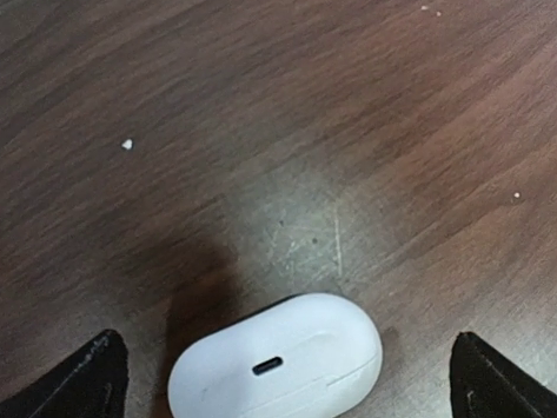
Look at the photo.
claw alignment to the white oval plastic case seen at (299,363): 0.1 inches to the right / 0.3 inches down.
